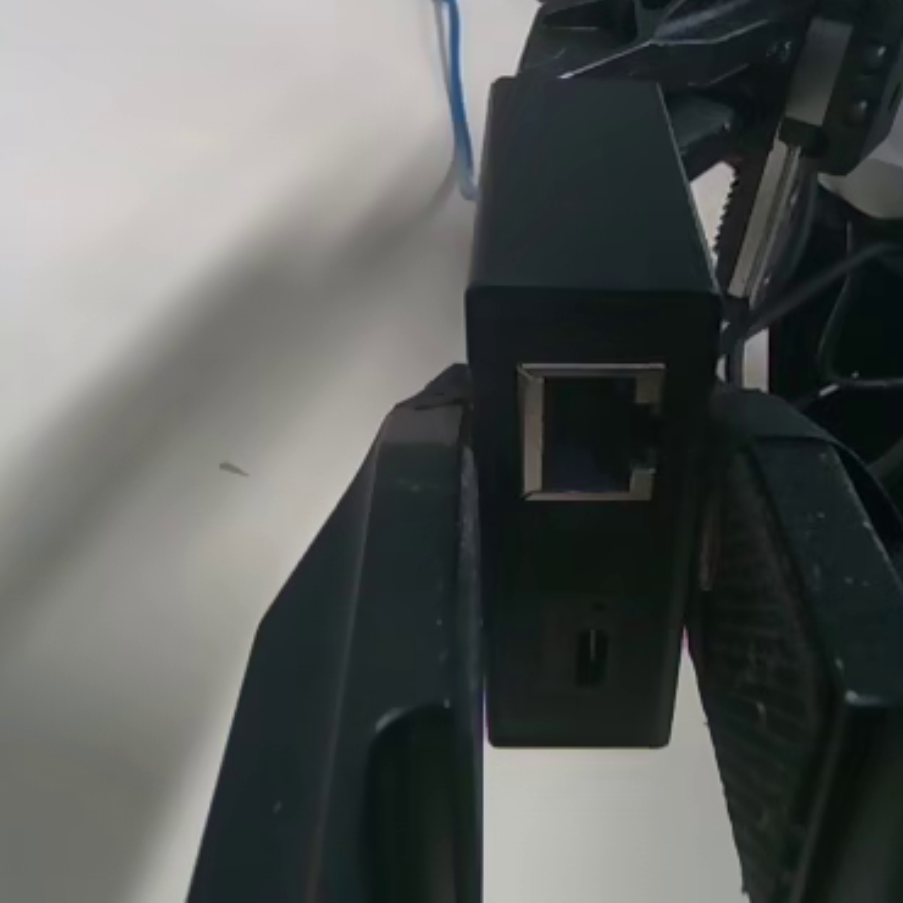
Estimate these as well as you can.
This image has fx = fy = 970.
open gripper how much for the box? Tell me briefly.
Roughly 0.019 metres.

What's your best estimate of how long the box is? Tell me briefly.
Approximately 0.071 metres.

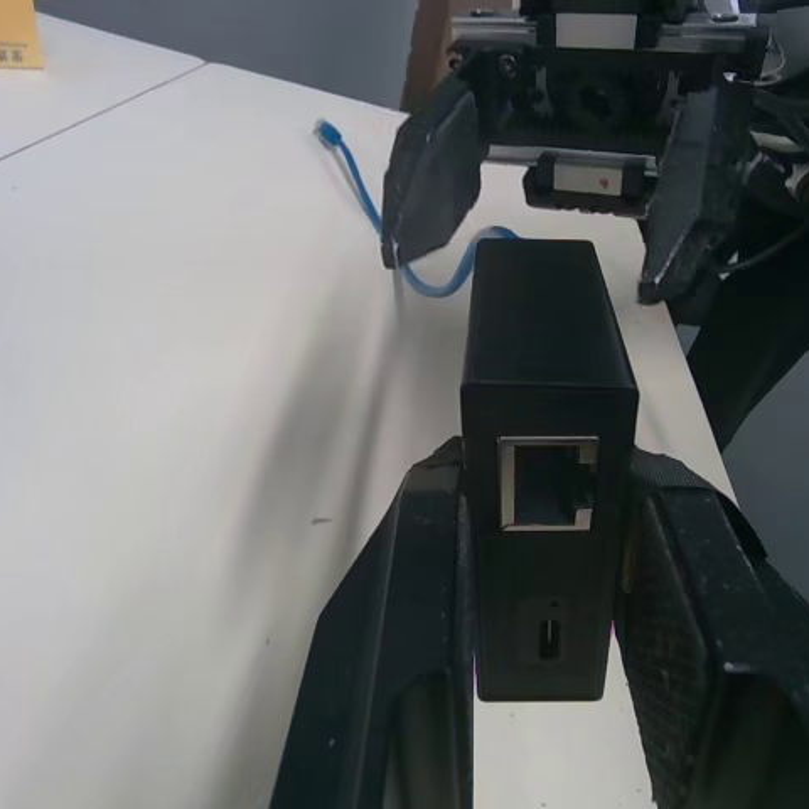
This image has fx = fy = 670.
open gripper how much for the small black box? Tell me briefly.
Roughly 0.019 metres.

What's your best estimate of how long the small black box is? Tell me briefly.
Approximately 0.072 metres.

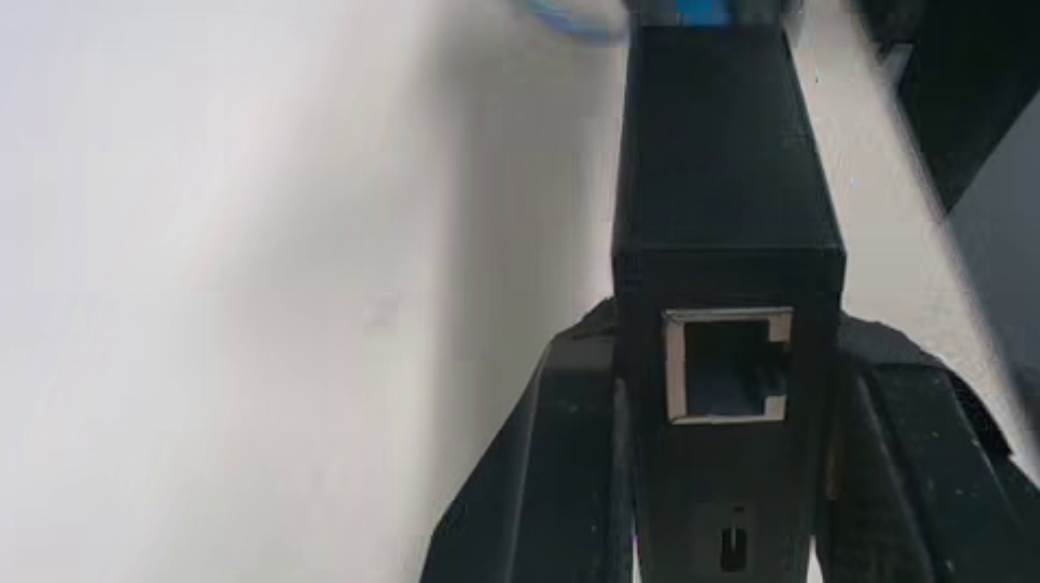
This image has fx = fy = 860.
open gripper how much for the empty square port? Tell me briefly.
Roughly 0.011 metres.

